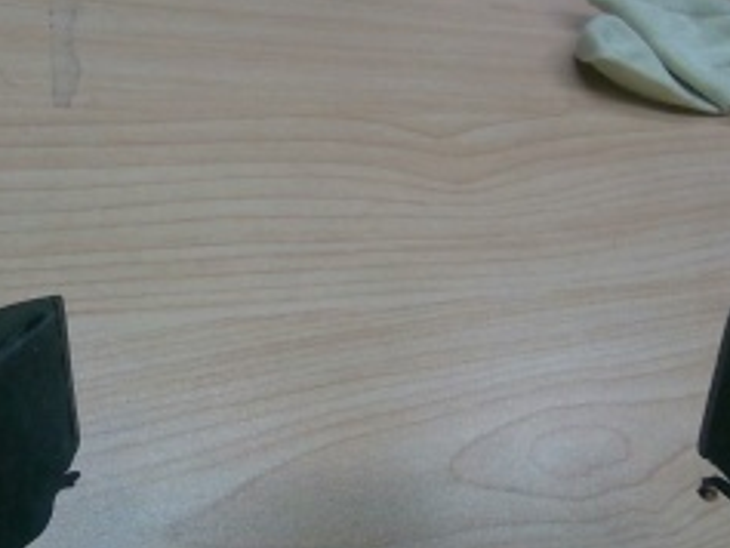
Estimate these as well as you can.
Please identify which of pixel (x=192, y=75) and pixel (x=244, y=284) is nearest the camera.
Between pixel (x=192, y=75) and pixel (x=244, y=284), the lens is nearest to pixel (x=244, y=284).
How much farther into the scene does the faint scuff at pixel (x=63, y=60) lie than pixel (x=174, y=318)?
The depth gap between pixel (x=174, y=318) and the farther faint scuff at pixel (x=63, y=60) is 6.9 centimetres.
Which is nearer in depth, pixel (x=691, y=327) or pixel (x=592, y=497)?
Comparing pixel (x=691, y=327) with pixel (x=592, y=497), the nearer to the camera is pixel (x=592, y=497).
